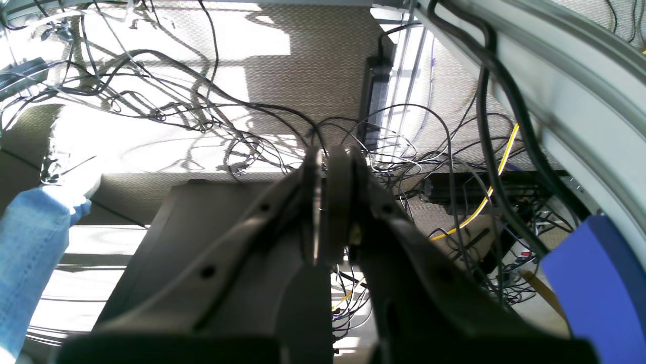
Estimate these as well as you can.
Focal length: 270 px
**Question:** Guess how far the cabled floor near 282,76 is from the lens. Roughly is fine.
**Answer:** About 615 mm.

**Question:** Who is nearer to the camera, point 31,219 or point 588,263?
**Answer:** Point 588,263.

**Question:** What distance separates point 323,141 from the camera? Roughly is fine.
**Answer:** About 724 mm.

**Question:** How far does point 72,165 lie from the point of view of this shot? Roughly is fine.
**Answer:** About 668 mm.

